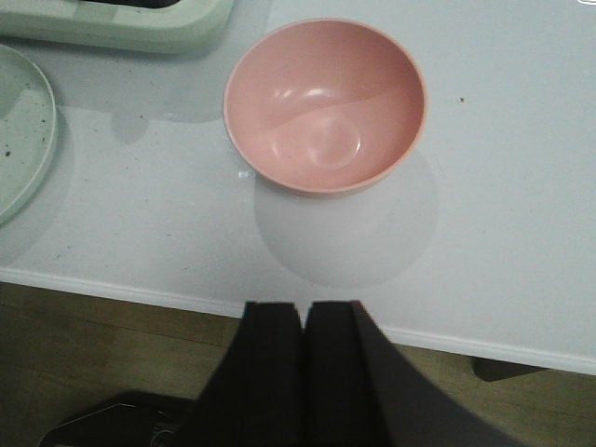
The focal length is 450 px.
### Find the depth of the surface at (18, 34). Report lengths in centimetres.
37.2

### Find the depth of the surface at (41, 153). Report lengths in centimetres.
35.5

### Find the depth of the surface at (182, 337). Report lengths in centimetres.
106.3

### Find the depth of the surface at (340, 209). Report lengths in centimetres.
33.3

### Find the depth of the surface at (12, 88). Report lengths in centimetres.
37.8

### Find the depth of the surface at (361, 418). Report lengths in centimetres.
7.4

